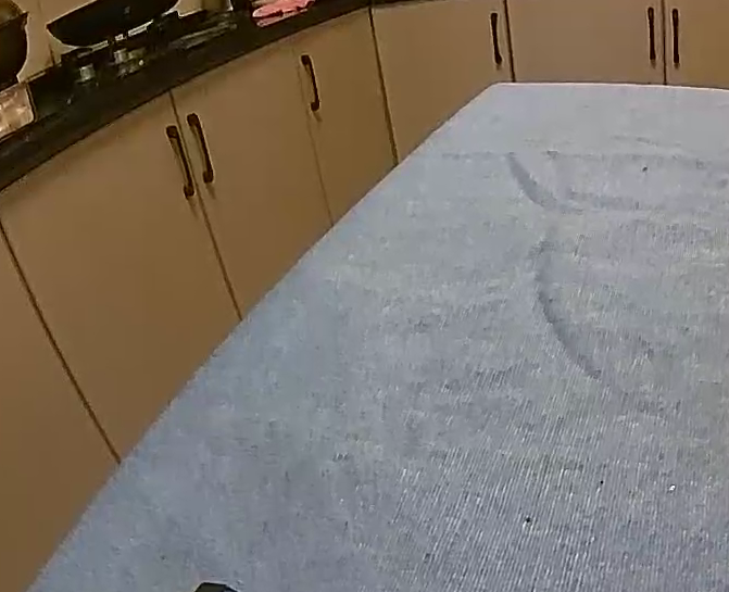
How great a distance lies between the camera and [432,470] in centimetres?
22.9

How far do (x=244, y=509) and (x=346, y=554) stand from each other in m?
0.047

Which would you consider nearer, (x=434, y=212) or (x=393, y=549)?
(x=393, y=549)

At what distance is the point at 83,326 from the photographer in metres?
0.934

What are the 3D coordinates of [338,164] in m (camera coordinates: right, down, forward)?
(-0.069, -0.308, 1.560)

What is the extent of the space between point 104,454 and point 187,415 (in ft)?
2.552

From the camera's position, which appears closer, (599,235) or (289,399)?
(289,399)

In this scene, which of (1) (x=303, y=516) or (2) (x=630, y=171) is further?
(2) (x=630, y=171)

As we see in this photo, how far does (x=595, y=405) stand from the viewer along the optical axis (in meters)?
0.238

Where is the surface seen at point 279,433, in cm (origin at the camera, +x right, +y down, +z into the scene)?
(-3.5, 5.4, 26.5)

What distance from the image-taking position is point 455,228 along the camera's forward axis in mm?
394

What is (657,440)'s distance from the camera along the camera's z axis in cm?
21.6

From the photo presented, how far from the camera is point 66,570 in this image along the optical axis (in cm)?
22.5

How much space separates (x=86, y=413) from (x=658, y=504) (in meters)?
0.916

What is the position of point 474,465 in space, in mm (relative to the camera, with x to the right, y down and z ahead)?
(38, 59, 227)

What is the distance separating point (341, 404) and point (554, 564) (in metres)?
0.116

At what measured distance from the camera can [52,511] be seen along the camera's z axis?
34.23 inches

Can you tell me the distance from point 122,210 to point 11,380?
0.310 meters

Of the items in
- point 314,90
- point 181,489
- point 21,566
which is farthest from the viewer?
point 314,90

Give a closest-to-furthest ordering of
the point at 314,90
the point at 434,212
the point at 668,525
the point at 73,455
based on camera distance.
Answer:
the point at 668,525 < the point at 434,212 < the point at 73,455 < the point at 314,90

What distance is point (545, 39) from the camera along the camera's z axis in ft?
4.813

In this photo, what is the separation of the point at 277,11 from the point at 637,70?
33.27 inches

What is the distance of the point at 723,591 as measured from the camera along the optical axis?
0.513 feet
